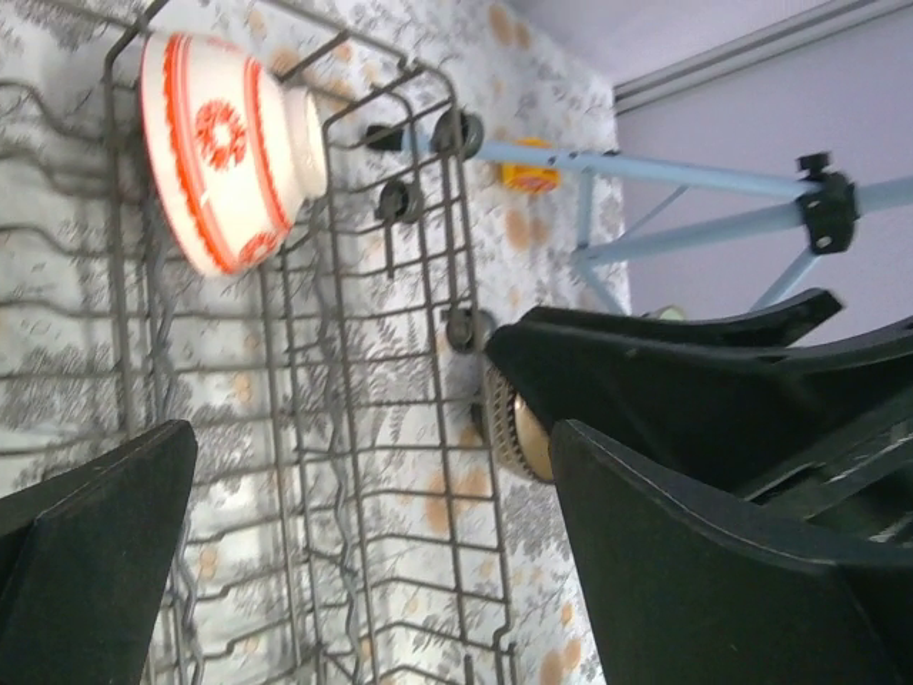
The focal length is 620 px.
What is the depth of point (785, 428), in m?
0.167
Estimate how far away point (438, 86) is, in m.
0.511
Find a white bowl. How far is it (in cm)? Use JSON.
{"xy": [231, 127], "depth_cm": 24.6}
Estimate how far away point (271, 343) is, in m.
0.359
